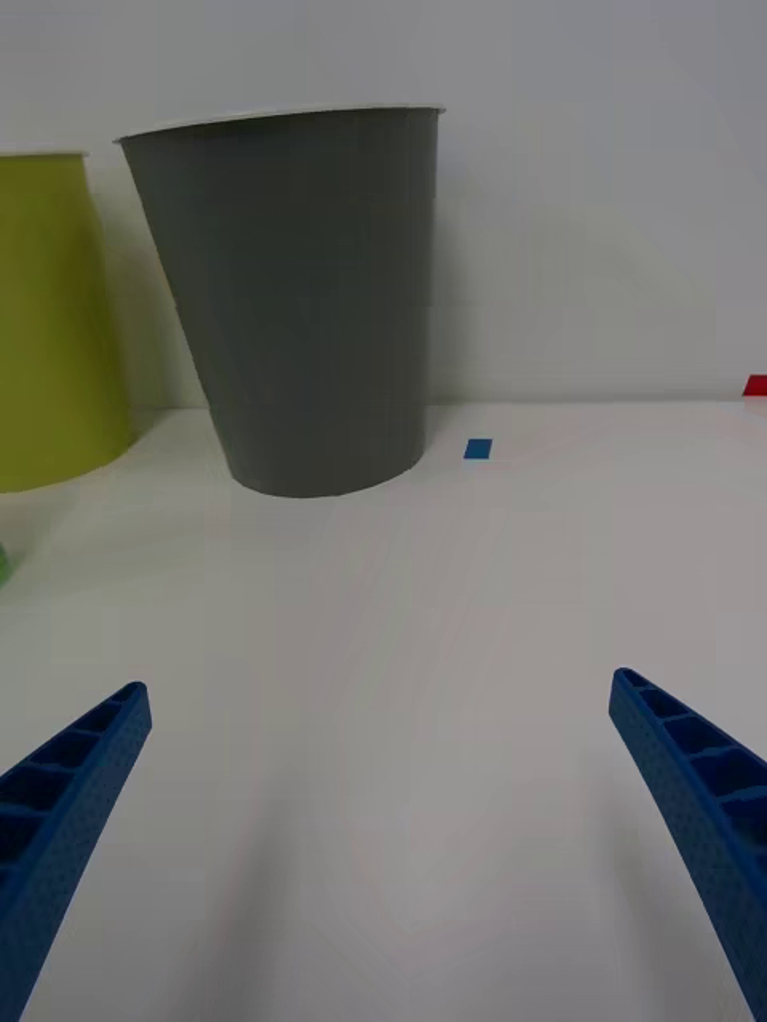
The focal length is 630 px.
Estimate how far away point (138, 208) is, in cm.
54.6
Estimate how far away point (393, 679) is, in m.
0.28
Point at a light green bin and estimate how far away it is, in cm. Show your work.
Position in the image: (55, 321)
Edges: (67, 154), (67, 478)
Size in pixels = 478 - 154 = 324 px
Real size ~ 23.7 cm
Depth = focal length * real size / size in pixels = 630 * 23.7 / 324 = 46.1 cm
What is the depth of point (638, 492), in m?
0.41
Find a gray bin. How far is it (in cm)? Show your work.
Position in the image: (304, 304)
Edges: (278, 114), (315, 497)
Size in pixels = sqrt((315 - 278)**2 + (497 - 114)**2) = 385 px
Real size ~ 22.8 cm
Depth = focal length * real size / size in pixels = 630 * 22.8 / 385 = 37.3 cm
